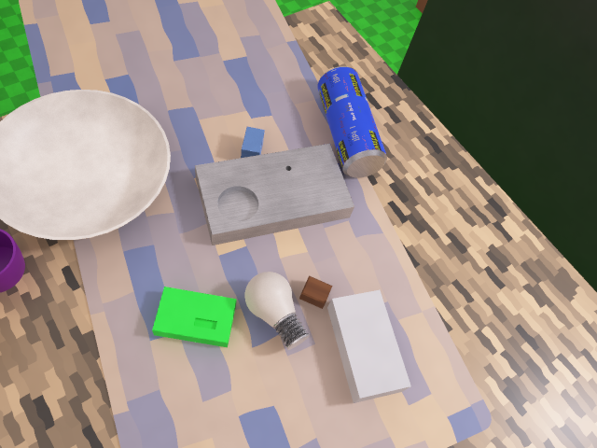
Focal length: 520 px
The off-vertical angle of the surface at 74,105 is 38°.
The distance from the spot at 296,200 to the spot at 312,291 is 10.4 cm.
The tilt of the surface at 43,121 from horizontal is 43°.
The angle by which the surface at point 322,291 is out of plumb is 89°.
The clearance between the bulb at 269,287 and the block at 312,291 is 1.1 cm.
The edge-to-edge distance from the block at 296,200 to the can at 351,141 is 0.4 cm.
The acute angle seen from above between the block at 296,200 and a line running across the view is 17°.
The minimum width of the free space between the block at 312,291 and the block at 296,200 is 6.3 cm.
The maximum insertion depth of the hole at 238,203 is 0.9 cm.
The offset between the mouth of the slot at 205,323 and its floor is 0.4 cm.
